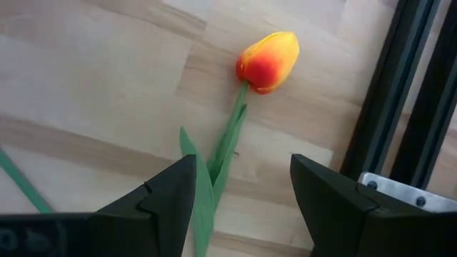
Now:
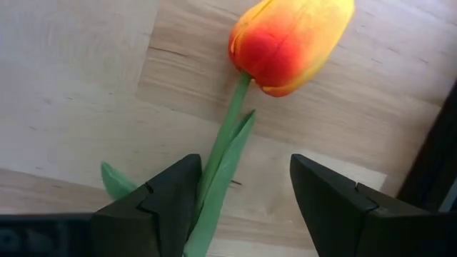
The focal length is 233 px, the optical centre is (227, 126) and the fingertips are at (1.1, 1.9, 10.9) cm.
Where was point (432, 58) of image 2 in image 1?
[350, 76]
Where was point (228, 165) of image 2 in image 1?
[232, 142]
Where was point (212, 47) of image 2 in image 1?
[220, 67]
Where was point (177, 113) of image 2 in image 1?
[200, 105]
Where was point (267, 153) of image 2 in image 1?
[255, 134]
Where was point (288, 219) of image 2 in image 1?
[270, 181]
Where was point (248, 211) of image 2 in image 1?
[244, 174]
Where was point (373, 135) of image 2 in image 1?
[322, 124]
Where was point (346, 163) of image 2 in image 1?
[305, 142]
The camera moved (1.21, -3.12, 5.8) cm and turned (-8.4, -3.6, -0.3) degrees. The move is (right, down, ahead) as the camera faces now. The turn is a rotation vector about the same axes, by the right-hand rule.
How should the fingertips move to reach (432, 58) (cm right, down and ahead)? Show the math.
Same point in image 1: (350, 76)
Lens distortion: small
Without the rotation = (350, 76) rotated by (8.4, 3.6, 0.3) degrees = (376, 37)
Disparity in x = 376 - 432 = -56 px
Pixels from centre = 376 - 227 = 149 px
Depth = (focal length * move right - pixels from centre * move ahead) / disparity = (233 * 1.21 - 149 * 5.8) / (-56) = (281.93 - 864.2) / (-56) = -582.27 / (-56) = 10.4 cm
Right of the camera ~ 9.3 cm
Down from the camera ~ -3.1 cm
From the fingertips = (right, down, depth) - fingertips = (9.3, -3.1, 10.4) - (1.1, 1.9, 10.9) = (8.2, -5.0, -0.5) cm
If I closed now, would that point be between the fingertips? no
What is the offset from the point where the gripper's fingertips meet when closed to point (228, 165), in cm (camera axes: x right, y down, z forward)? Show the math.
Same point in image 1: (232, 142)
Lens distortion: small
Without the rotation = (232, 142) rotated by (8.4, 3.6, 0.3) degrees = (247, 108)
Disparity in y = 108 - 165 = -57 px
Pixels from centre = 108 - 126 = -18 px
Depth = (focal length * move down - pixels from centre * move ahead) / disparity = (233 * (-3.12) - (-18) * 5.8) / (-57) = (-726.96 - (-104.4)) / (-57) = -622.56 / (-57) = 10.9 cm
Right of the camera = (x - centre x) * depth / focal length = (228 - 227) * 10.9 / 233 = 0.0 cm
Down from the camera = (y - centre y) * depth / focal length = (165 - 126) * 10.9 / 233 = 1.8 cm
From the fingertips = (right, down, depth) - fingertips = (0.0, 1.8, 10.9) - (1.1, 1.9, 10.9) = (-1.1, -0.1, 0.0) cm
If I closed now, would that point be between the fingertips? yes
